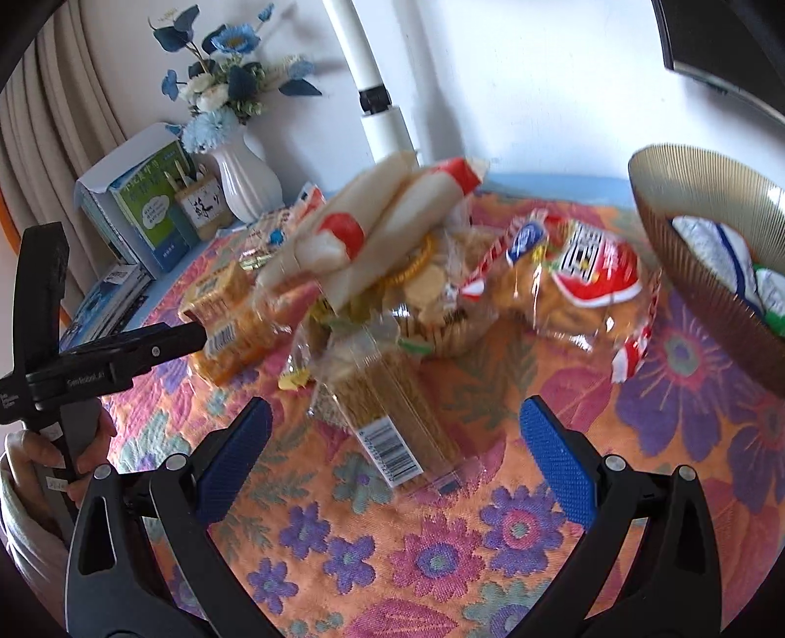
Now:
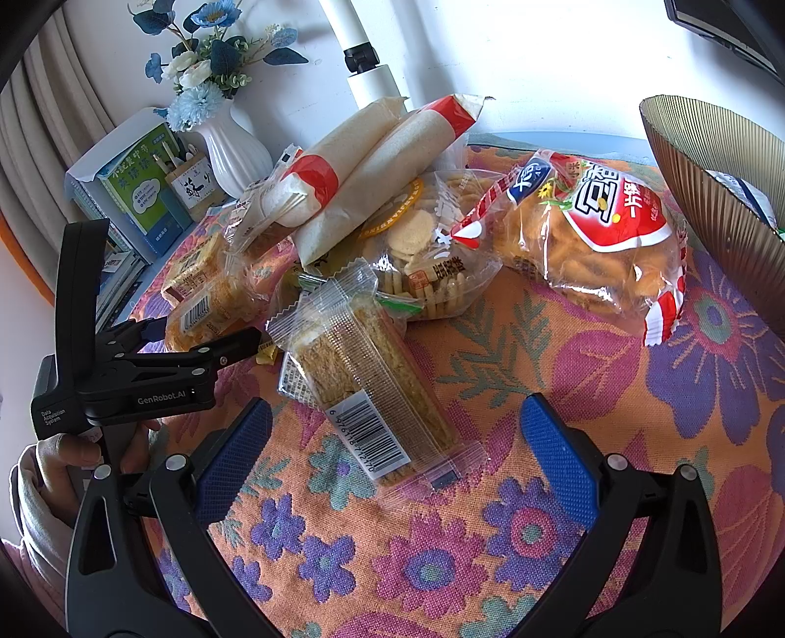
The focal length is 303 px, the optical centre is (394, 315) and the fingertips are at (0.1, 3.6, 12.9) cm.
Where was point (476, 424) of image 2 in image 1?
[474, 443]
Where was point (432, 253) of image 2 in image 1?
[442, 304]
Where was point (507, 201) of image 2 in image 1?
[506, 263]
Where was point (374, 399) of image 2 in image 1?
[396, 423]
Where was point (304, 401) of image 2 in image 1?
[332, 423]
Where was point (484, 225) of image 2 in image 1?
[486, 282]
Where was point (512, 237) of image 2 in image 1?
[508, 291]
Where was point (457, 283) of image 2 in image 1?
[462, 330]
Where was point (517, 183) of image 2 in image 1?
[514, 246]
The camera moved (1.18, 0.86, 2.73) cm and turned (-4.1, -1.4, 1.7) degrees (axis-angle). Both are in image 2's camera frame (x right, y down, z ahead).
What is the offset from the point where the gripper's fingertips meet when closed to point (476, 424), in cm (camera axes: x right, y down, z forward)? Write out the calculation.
In image 1: (474, 443)
Lens distortion: small
Without the rotation = (474, 443) rotated by (4.1, 1.4, -1.7) degrees = (483, 416)
Shift in y = 416 - 424 = -8 px, too small to triangulate
Depth by eye: about 11.1 cm
Right of the camera: about 3.3 cm
Down from the camera: about 4.3 cm
From the fingertips = (right, down, depth) - fingertips = (3.3, 4.3, 11.1) - (0.1, 3.6, 12.9) = (3.2, 0.7, -1.8) cm
Would closing now pinch that exact spot? maybe
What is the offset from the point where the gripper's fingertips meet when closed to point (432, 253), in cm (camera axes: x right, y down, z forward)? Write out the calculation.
In image 1: (442, 304)
Lens distortion: small
Without the rotation = (442, 304) rotated by (4.1, 1.4, -1.7) degrees = (449, 281)
Shift in y = 281 - 253 = 28 px
Pixels from centre = 281 - 315 = -34 px
Depth = (focal length * move down - pixels from centre * move ahead) / shift = (303 * 0.86 - (-34) * 2.73) / 28 = (260.58 - (-92.82)) / 28 = 353.4 / 28 = 12.6 cm
Right of the camera = (x - centre x) * depth / focal length = (432 - 394) * 12.6 / 303 = 1.6 cm
Down from the camera = (y - centre y) * depth / focal length = (253 - 315) * 12.6 / 303 = -2.6 cm
From the fingertips = (right, down, depth) - fingertips = (1.6, -2.6, 12.6) - (0.1, 3.6, 12.9) = (1.5, -6.2, -0.3) cm
Would closing now pinch that exact spot? no
